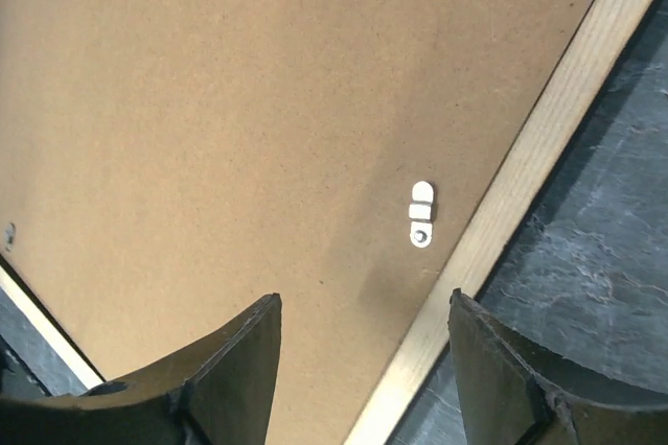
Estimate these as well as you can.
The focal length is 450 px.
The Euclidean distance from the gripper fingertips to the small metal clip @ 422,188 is 0.05 m.
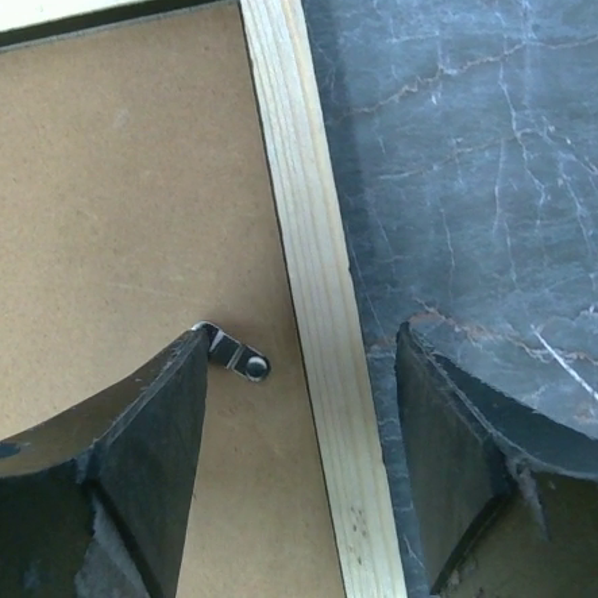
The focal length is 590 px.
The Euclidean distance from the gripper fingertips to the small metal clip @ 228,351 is 0.02 m.
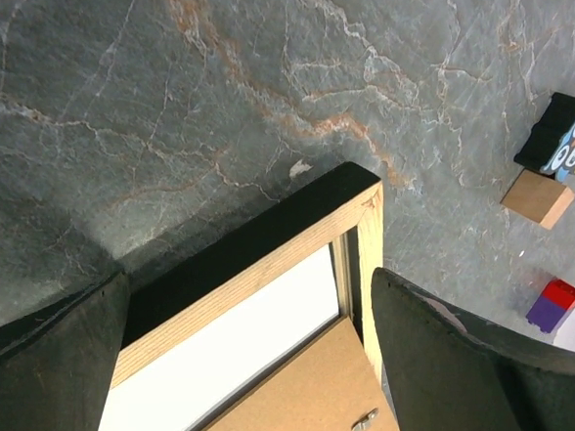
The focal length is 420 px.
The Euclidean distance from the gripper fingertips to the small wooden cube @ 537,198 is 0.24 m.
